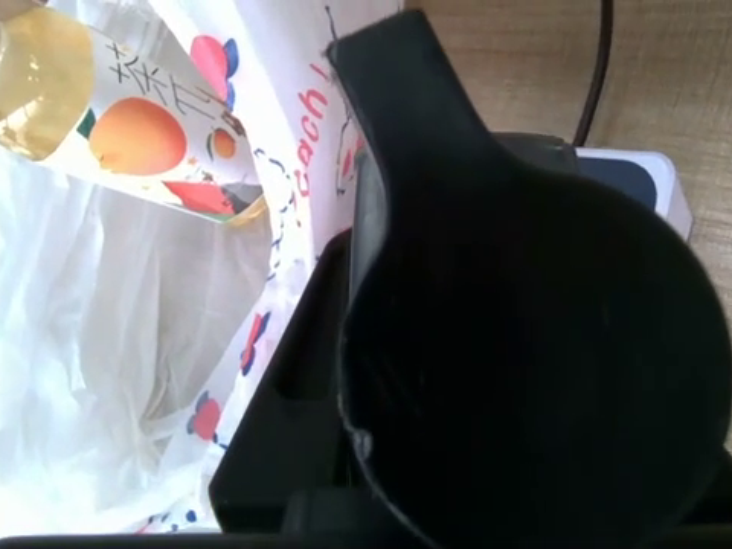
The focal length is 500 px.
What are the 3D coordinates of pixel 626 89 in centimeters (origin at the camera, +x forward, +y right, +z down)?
(21.0, 11.4, -8.1)

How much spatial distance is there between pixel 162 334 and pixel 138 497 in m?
0.109

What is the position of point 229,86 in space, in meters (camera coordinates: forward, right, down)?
(0.215, -0.057, -0.080)

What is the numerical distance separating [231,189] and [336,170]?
0.310ft

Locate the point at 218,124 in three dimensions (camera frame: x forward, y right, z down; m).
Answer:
(0.283, -0.081, -0.084)

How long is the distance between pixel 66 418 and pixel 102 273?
9.3cm

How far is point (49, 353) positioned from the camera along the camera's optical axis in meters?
0.309

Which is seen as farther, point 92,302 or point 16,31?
point 92,302

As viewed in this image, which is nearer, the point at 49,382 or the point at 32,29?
the point at 32,29

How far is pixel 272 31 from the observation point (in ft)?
0.688

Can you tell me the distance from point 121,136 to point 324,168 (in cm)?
9.9

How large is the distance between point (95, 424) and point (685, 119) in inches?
14.03

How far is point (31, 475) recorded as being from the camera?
0.290 m

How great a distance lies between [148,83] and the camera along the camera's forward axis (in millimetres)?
252

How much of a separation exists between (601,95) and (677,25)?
0.041 m

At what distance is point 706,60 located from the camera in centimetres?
19.4

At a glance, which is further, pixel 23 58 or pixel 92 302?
pixel 92 302

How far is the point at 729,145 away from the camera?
182 millimetres

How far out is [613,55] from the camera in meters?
0.217

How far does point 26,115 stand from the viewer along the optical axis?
0.738ft

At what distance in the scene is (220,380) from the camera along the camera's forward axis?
30.4 cm
